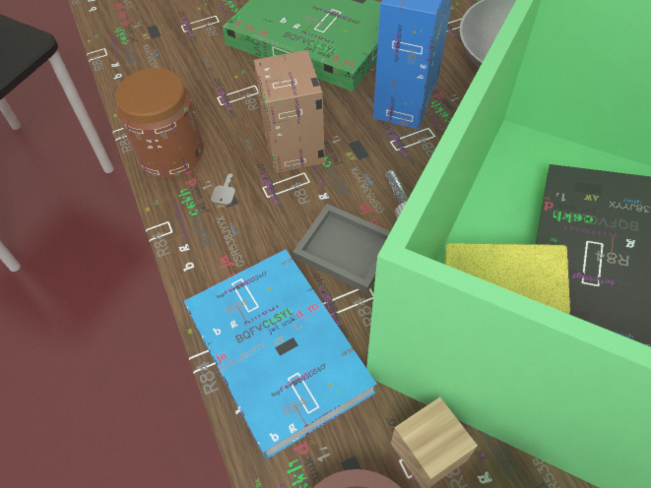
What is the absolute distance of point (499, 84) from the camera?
566 millimetres

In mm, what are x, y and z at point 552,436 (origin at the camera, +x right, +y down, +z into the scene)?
(183, 156, 498)

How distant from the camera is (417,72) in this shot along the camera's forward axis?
2.281 feet

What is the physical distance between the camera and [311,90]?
0.644 meters

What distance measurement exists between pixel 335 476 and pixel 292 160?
371mm

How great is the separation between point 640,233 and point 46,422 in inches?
49.83

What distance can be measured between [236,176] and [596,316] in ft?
1.386

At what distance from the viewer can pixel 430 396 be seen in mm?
553

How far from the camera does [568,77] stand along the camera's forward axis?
680mm

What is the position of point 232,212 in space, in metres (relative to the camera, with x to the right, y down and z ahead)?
(-0.109, -0.038, 0.703)

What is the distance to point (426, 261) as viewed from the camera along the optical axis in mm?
405

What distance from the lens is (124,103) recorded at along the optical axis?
0.653 meters

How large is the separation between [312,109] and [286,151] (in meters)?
0.067

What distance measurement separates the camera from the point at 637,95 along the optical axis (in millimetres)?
660

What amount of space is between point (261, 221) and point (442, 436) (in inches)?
12.32

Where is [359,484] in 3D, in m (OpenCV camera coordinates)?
(0.028, 0.194, 0.492)

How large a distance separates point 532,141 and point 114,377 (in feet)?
3.568

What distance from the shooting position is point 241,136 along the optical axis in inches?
30.29
